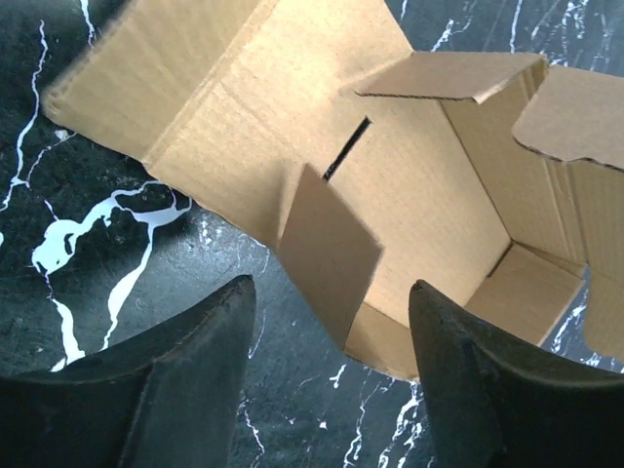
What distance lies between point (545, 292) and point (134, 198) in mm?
233

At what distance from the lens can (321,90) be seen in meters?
0.172

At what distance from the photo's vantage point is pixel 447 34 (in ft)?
0.647

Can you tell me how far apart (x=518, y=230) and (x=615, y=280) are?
6.1 cm

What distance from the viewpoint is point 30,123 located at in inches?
5.25

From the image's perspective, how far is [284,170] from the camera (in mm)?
177

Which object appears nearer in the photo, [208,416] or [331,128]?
[208,416]

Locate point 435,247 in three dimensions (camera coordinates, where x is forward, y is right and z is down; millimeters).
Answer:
(239, 71, 8)

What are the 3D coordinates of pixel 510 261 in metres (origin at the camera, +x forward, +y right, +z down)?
(0.271, 0.132, 0.018)

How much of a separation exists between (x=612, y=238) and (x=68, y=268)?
22.7 cm

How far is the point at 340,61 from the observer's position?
0.172 m

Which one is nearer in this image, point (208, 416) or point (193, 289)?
point (208, 416)

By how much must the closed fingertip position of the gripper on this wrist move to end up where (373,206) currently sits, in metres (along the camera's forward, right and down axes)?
(0.057, 0.024, -0.033)

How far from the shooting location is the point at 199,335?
0.093 meters

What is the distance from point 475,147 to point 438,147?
0.063 ft

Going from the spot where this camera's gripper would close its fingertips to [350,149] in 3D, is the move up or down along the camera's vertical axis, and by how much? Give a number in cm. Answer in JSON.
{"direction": "up", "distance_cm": 5.7}

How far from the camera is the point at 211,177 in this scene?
163 mm

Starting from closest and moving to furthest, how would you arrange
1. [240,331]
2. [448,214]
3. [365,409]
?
[240,331]
[448,214]
[365,409]

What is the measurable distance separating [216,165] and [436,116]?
0.111 m

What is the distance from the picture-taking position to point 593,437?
46 mm

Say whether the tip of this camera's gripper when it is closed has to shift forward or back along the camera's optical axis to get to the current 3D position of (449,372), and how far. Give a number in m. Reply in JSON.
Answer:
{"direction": "back", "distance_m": 0.057}

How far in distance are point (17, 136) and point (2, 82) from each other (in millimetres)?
15

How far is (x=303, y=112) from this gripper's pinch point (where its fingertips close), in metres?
0.073

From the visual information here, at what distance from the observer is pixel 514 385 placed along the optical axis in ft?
0.196

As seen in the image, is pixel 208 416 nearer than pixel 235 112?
Yes

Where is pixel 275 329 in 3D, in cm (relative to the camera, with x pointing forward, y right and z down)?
(20.8, -1.8, 4.7)

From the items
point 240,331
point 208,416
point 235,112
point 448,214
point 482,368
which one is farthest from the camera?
point 448,214
